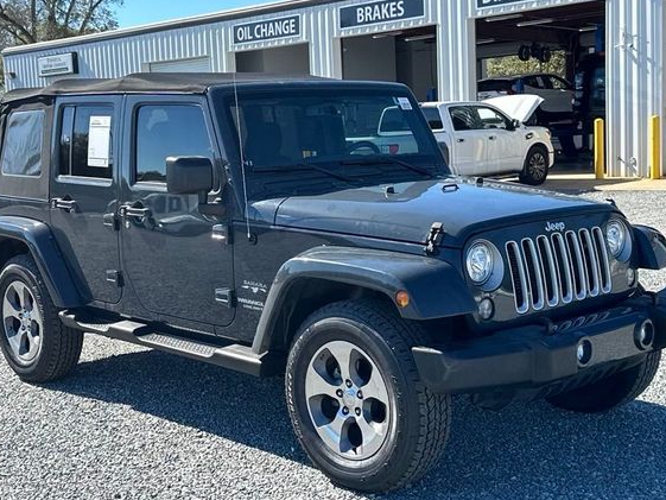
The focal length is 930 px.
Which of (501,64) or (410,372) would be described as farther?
(501,64)

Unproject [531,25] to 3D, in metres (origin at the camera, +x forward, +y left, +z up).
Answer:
(26.89, -5.76, 6.52)

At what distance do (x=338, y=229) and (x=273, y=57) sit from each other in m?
23.7

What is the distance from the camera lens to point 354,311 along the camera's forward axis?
4034 mm

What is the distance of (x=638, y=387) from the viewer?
4.83m

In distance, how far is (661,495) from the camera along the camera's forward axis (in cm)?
399

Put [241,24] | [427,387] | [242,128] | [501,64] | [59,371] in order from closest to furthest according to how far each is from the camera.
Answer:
[427,387] < [242,128] < [59,371] < [241,24] < [501,64]

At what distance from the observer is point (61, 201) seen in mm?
5674

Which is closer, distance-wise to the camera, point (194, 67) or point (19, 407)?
point (19, 407)

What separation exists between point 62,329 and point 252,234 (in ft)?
6.12

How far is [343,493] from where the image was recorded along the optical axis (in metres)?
4.12

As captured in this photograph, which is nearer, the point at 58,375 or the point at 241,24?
the point at 58,375

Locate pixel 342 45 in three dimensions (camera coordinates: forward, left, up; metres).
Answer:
(24.48, -0.25, 5.41)

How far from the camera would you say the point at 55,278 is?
5628 millimetres

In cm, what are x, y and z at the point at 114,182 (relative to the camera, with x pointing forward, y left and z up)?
(533, 126, 39)

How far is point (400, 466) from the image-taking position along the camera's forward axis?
3.89 meters

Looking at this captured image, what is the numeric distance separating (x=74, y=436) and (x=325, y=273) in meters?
1.87

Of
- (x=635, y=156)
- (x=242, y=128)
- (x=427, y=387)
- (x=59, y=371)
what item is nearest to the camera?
(x=427, y=387)

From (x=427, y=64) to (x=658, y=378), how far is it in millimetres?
25861

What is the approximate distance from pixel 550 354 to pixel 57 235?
332cm

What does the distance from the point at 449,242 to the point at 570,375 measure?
758 millimetres

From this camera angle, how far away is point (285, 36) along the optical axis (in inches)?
895

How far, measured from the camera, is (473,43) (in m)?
19.7
